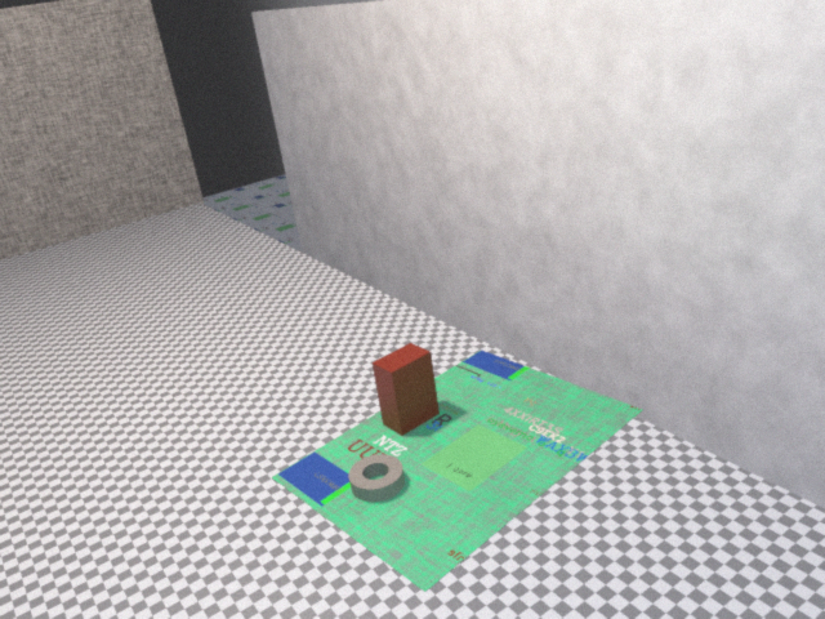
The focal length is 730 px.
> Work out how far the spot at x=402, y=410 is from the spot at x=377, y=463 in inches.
Around 3.5 inches
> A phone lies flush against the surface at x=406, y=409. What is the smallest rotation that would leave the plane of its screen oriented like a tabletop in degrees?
Around 90°
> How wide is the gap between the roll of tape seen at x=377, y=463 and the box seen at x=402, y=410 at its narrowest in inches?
Around 2.5 inches
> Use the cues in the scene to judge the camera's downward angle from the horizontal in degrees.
Around 25°
